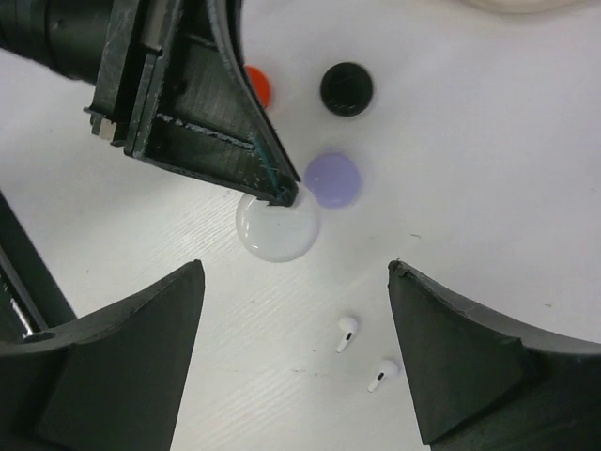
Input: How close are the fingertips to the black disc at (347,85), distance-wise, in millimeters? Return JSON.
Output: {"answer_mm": 231}
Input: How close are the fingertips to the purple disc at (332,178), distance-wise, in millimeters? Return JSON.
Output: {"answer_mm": 181}
